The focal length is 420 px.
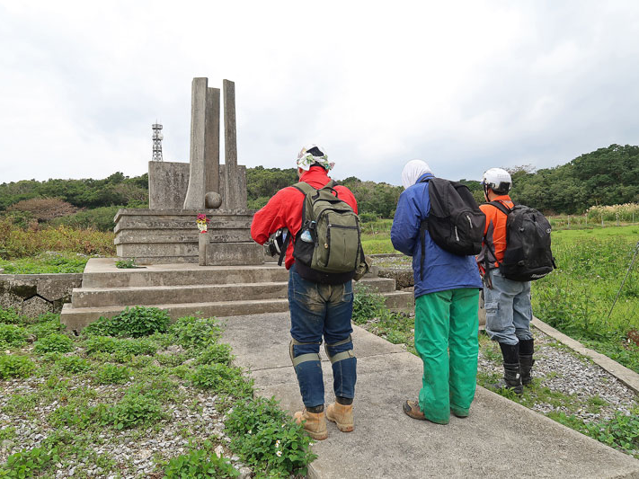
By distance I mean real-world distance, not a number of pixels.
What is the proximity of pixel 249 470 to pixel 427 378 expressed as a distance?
122 cm

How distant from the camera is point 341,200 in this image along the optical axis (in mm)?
2561

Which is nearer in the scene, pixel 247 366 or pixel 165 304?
pixel 247 366

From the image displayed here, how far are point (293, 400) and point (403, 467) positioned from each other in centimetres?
103

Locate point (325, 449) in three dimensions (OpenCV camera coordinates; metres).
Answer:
(0.03, 1.18, 2.35)

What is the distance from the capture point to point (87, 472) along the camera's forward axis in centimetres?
226

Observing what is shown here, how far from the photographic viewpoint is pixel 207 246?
24.4 feet

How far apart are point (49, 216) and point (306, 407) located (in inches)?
1268

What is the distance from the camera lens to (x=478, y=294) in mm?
2848

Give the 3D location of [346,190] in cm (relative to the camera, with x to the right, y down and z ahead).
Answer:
(18, -32, 280)

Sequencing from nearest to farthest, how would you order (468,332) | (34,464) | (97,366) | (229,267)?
(34,464)
(468,332)
(97,366)
(229,267)

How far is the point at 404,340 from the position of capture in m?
5.11

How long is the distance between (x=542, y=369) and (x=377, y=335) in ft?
6.00

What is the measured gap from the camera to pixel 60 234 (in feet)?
43.1

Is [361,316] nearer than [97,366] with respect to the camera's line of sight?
No

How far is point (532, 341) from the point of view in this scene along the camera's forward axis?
3681mm

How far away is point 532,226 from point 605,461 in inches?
66.9

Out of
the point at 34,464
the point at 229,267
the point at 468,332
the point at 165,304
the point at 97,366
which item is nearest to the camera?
the point at 34,464

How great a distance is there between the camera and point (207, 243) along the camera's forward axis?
24.4 feet

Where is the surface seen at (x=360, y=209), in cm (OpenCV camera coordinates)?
(427, -307, 4332)

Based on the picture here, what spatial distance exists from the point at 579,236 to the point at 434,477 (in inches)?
734

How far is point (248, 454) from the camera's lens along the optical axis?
239cm

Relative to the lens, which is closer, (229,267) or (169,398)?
(169,398)
